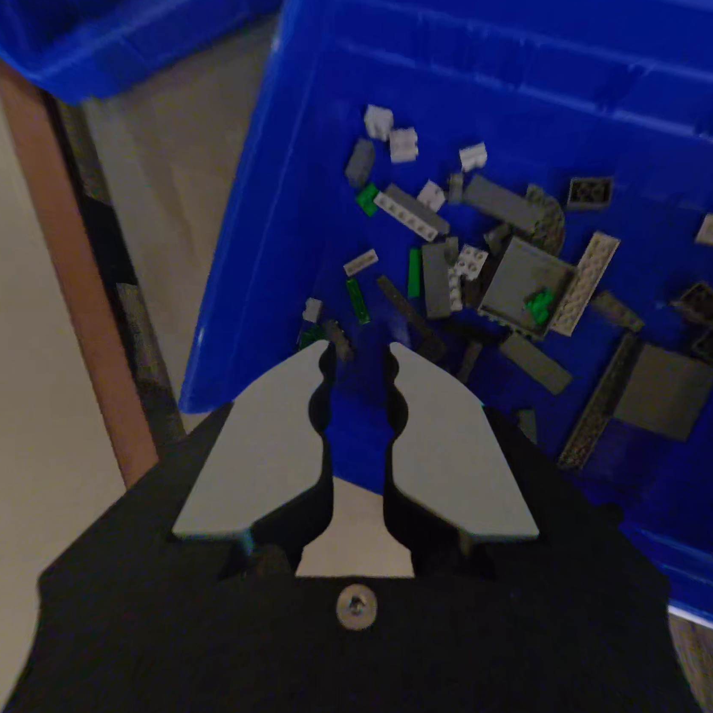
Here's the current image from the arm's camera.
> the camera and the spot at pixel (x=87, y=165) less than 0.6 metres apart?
Yes.
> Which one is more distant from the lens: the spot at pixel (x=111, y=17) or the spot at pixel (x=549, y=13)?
spot at pixel (x=111, y=17)
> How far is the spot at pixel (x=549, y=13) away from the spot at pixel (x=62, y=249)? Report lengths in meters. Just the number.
0.285
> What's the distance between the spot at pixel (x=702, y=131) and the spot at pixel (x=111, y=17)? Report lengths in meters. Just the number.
0.325
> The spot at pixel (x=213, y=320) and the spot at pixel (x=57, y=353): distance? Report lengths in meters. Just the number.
0.133
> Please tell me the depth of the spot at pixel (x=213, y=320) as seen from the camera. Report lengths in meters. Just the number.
0.161
